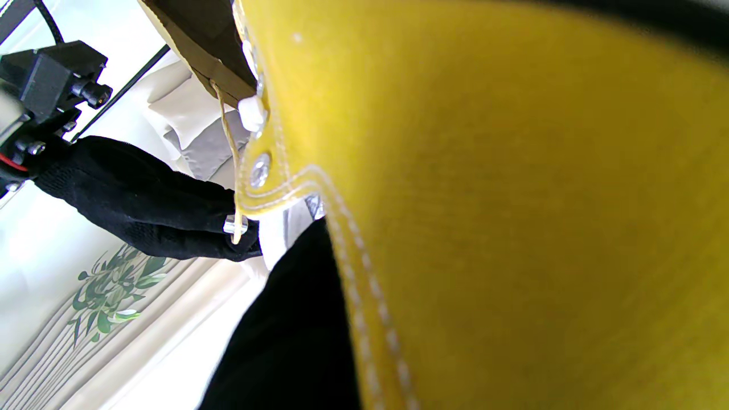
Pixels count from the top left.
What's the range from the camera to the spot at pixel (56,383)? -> 619 mm.
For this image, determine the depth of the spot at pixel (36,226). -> 852 mm.
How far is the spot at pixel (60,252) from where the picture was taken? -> 783 mm.
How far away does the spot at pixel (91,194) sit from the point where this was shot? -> 205 mm.
